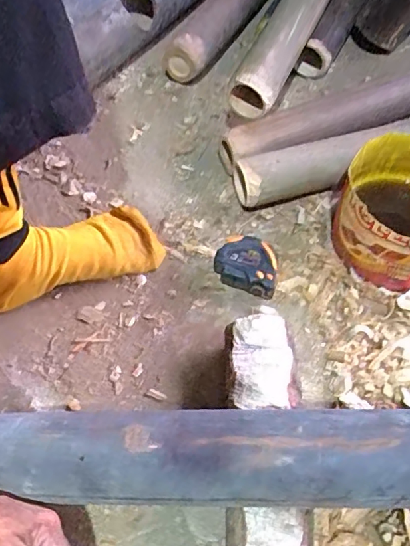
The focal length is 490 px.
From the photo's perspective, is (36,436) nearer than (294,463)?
No

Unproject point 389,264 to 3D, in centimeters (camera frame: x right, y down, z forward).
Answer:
(19.0, -0.8, 50.5)

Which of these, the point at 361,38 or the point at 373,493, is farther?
the point at 361,38

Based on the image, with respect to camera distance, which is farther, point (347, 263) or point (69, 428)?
point (347, 263)

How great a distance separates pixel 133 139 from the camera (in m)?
0.683

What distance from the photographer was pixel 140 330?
0.531 m

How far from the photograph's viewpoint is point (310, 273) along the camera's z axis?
0.552 meters

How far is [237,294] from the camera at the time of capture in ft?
1.805

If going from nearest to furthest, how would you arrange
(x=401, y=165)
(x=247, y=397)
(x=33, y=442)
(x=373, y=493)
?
(x=373, y=493), (x=33, y=442), (x=247, y=397), (x=401, y=165)

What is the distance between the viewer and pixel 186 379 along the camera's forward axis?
495 mm

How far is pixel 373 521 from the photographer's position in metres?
0.412

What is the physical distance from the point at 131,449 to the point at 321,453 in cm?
13.7

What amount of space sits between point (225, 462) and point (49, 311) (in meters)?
0.288

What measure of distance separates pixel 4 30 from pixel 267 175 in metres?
0.306

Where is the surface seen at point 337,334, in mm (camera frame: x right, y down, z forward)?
(140, 66, 514)

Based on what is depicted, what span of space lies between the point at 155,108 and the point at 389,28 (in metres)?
0.337

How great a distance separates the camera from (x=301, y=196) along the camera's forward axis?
0.606 metres

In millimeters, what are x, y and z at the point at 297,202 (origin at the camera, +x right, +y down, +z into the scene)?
(114, -85, 610)

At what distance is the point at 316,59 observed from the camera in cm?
70.6

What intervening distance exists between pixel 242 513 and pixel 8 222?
1.074 ft

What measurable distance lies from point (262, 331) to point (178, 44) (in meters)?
0.451

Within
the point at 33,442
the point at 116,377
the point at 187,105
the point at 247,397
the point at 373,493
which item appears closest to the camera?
the point at 373,493

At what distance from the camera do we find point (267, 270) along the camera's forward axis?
0.529m
